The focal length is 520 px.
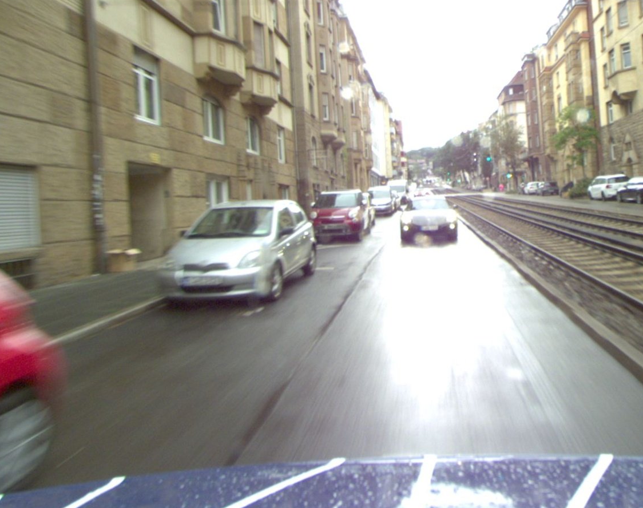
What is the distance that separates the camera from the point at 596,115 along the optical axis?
1451 inches

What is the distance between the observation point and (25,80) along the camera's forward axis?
9.92 meters

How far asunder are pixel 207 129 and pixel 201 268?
11013 millimetres

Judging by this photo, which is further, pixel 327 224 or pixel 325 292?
pixel 327 224

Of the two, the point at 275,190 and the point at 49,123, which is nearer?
the point at 49,123

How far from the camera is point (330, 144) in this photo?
37.6 metres

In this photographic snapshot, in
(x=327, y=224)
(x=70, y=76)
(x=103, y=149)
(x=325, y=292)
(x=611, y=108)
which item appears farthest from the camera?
(x=611, y=108)

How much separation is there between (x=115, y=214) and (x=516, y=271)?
859 cm

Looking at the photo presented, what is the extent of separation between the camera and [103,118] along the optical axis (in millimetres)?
12014

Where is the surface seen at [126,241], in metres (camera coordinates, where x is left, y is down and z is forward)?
(4.09, -0.37, 12.82)

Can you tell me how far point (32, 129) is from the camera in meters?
10.1

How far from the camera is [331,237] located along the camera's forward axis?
16.4 metres

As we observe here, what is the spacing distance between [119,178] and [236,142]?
23.8 feet

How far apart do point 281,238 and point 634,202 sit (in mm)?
26025

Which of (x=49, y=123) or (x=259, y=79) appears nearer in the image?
(x=49, y=123)

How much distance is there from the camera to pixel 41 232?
10.3 metres

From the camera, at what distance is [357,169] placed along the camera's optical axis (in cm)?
5059

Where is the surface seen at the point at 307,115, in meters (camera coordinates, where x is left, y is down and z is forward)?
(0.53, -8.09, 30.36)

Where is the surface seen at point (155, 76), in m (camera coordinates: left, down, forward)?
(4.11, -4.69, 14.37)

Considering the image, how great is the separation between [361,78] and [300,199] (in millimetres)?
31219

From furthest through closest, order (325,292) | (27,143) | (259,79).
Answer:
(259,79)
(27,143)
(325,292)

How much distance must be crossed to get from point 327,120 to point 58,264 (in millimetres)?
26146

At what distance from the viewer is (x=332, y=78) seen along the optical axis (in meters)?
34.8
